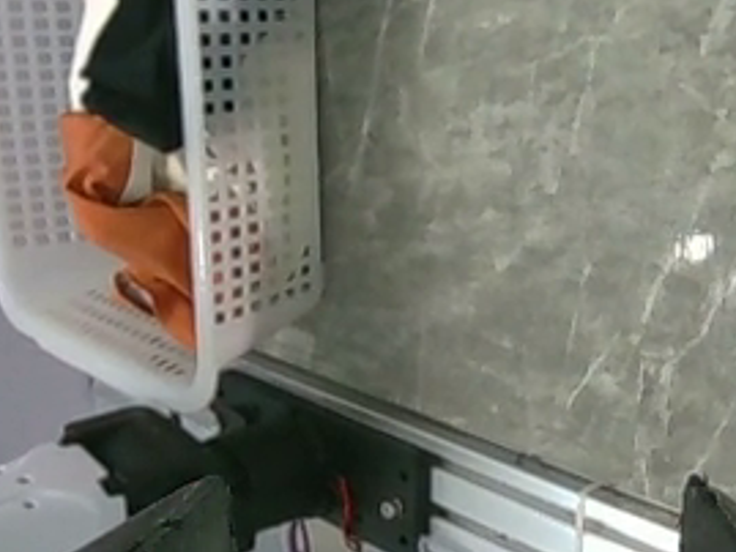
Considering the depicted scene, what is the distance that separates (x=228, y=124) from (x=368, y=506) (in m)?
0.232

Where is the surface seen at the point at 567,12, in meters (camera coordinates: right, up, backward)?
(0.087, 0.114, -0.470)

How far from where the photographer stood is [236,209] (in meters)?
0.558

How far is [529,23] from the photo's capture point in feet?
1.601

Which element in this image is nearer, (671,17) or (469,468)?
(671,17)

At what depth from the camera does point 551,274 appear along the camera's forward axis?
1.644 feet

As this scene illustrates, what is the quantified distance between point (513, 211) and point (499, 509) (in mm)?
158

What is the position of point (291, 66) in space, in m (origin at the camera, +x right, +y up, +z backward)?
(-0.038, 0.108, -0.581)

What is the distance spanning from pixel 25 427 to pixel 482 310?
46.9cm

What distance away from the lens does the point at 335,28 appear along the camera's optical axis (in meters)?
0.592

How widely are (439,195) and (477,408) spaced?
11.2 centimetres

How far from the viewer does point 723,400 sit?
437 mm

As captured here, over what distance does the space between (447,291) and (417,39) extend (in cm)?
12.6

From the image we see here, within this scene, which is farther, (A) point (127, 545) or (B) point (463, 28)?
(B) point (463, 28)

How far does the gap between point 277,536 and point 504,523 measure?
0.737ft

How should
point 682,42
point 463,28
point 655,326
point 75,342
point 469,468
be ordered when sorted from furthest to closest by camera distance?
point 75,342, point 469,468, point 463,28, point 655,326, point 682,42

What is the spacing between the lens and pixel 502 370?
53.6 cm

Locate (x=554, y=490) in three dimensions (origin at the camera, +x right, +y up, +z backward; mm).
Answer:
(92, -106, -520)

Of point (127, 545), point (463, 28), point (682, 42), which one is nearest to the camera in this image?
point (127, 545)

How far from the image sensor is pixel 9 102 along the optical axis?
0.718 meters

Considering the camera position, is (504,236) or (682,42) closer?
(682,42)

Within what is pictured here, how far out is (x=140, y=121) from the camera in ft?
1.795

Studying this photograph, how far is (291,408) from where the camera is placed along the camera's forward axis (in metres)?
0.655
